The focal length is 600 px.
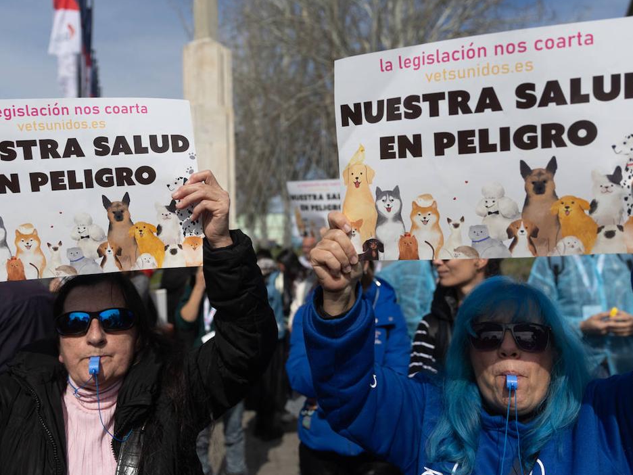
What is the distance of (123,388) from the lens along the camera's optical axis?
1.92 m

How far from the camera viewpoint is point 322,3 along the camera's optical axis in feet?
48.3

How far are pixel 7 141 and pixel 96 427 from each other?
97 centimetres

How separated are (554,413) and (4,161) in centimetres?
184

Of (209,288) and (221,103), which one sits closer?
(209,288)

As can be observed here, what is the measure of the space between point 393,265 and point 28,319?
287cm

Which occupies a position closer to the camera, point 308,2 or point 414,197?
point 414,197

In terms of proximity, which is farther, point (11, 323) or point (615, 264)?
point (615, 264)

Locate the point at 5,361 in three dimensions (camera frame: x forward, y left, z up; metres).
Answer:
(3.05, 1.62, -0.65)

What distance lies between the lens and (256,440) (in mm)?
6109

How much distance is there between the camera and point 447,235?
1.70 meters

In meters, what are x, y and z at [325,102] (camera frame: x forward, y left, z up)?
(15.69, -0.24, 3.55)

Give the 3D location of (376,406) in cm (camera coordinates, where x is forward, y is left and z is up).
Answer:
(175, -17, -49)

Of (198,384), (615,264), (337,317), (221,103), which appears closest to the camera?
(337,317)

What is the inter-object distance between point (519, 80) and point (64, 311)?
159 centimetres

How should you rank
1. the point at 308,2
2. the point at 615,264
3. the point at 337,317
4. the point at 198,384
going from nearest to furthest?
1. the point at 337,317
2. the point at 198,384
3. the point at 615,264
4. the point at 308,2

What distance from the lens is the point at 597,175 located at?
1.55 m

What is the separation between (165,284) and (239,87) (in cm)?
1243

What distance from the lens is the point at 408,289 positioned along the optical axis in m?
4.75

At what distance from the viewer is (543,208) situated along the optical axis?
63.3 inches

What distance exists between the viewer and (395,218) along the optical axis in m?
1.72

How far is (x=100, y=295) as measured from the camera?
2019mm

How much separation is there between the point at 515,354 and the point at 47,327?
2534mm
